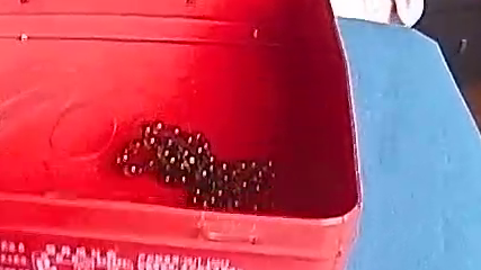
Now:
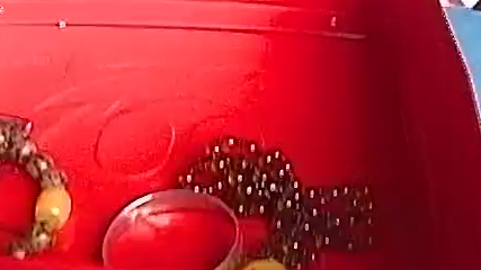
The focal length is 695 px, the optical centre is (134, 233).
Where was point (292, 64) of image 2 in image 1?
[218, 69]
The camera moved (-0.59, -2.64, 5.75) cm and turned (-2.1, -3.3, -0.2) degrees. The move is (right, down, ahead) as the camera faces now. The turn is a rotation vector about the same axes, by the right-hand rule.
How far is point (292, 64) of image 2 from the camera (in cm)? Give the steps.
Match in image 1: (218, 69)
Lens distortion: too large to triangulate
Depth by eye ≈ 32.2 cm
